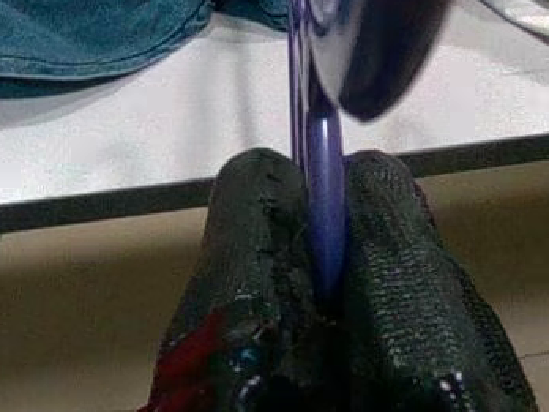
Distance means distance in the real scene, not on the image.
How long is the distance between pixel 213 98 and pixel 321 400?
0.763 feet

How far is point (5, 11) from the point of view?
28.8 centimetres

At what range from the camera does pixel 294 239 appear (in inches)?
2.84

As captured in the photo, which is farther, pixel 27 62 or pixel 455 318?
pixel 27 62

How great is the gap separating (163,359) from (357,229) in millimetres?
24

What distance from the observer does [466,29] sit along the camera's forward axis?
1.038ft

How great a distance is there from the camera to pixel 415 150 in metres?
0.26

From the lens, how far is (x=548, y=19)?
0.31 metres

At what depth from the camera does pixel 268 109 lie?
10.97 inches

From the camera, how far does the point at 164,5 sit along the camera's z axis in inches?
12.29

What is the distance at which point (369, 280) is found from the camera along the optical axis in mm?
66

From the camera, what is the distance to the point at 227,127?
0.27m

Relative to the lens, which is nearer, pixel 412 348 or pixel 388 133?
pixel 412 348

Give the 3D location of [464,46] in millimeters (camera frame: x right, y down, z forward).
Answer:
(94, -79, 306)

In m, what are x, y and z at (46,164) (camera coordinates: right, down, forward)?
(-0.093, -0.017, 0.259)

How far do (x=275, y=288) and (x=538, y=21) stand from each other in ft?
0.97

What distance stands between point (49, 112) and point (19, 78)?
27mm

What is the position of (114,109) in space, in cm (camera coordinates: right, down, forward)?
(-7.1, -4.3, 28.1)

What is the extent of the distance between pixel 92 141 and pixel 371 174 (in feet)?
0.69

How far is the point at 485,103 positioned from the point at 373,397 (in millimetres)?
243
